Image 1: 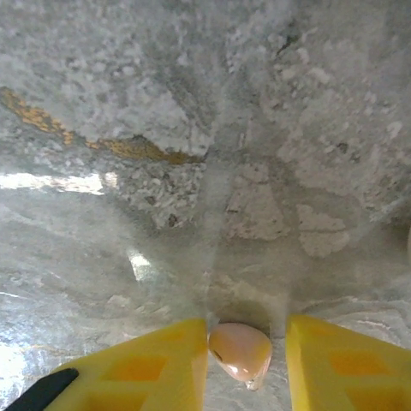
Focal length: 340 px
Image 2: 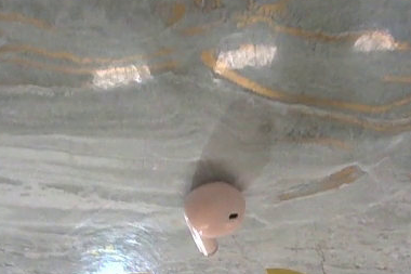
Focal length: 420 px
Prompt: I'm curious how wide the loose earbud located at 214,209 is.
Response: About 2.0 cm across.

